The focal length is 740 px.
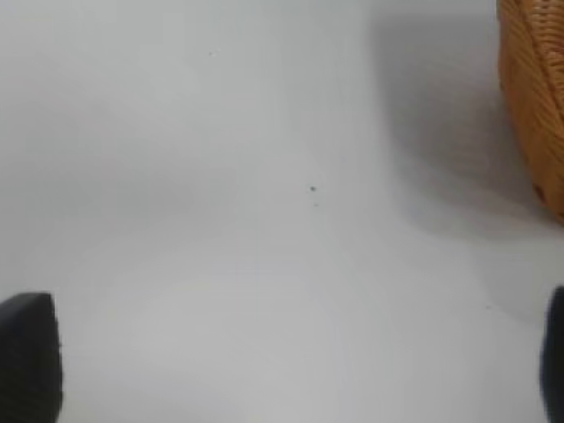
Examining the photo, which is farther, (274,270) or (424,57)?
(424,57)

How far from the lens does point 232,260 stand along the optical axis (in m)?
0.415

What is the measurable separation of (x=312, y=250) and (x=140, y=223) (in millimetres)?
99

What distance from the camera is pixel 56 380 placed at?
125 mm

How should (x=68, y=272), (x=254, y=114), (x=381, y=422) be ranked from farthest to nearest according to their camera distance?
(x=254, y=114) → (x=68, y=272) → (x=381, y=422)

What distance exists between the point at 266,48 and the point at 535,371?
28.6cm

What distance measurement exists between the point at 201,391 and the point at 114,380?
4.2cm

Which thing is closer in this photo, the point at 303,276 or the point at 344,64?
the point at 303,276

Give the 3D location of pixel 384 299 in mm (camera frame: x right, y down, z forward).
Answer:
(55, 48, 403)

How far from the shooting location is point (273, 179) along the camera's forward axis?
1.488 ft

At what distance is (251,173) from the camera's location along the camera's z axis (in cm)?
45.5

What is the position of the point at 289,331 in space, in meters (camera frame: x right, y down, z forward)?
(0.004, 0.062, 0.389)

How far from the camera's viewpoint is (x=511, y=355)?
38.5 centimetres

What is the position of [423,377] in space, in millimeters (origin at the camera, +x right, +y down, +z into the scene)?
(71, 83, 376)

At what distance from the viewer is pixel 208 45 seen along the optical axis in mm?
529

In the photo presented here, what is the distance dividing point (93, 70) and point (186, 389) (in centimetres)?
24.3

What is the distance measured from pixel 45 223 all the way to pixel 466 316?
0.784 ft

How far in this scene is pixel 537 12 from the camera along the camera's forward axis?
49.3 centimetres

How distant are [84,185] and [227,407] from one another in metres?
0.164

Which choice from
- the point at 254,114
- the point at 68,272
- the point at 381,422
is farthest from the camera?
the point at 254,114

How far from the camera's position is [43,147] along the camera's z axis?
46.3cm

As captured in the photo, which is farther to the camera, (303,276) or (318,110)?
(318,110)

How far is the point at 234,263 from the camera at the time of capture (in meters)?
0.414
